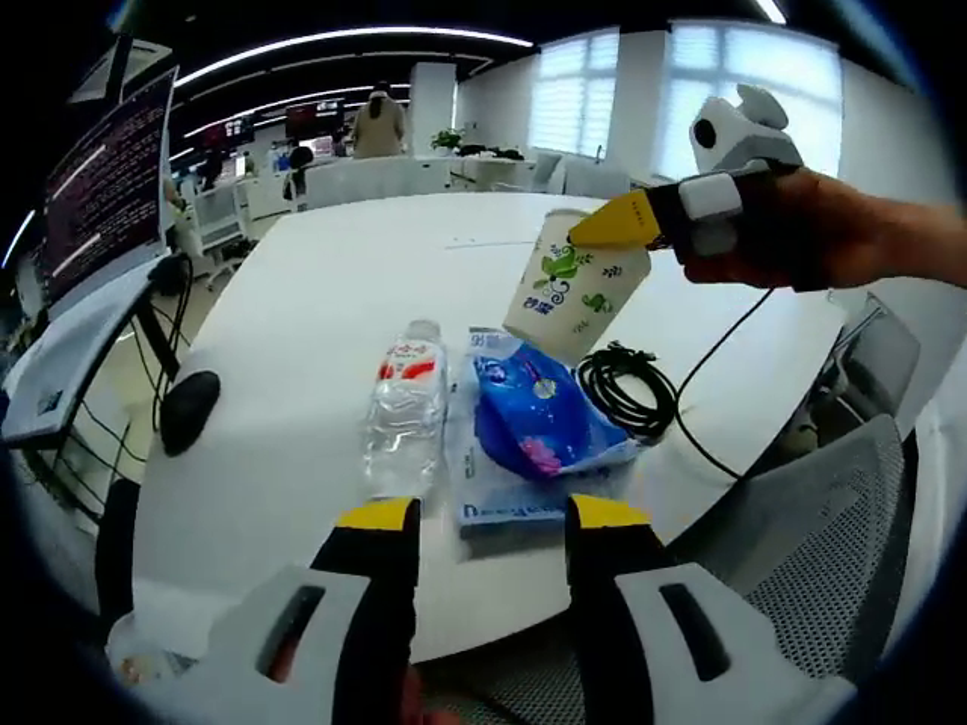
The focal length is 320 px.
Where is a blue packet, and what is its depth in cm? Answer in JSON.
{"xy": [538, 426], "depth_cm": 22.2}
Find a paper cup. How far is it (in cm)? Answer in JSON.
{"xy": [576, 287], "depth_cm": 16.7}
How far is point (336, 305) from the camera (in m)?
0.388
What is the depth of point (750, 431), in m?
0.259
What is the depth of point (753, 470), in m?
0.219
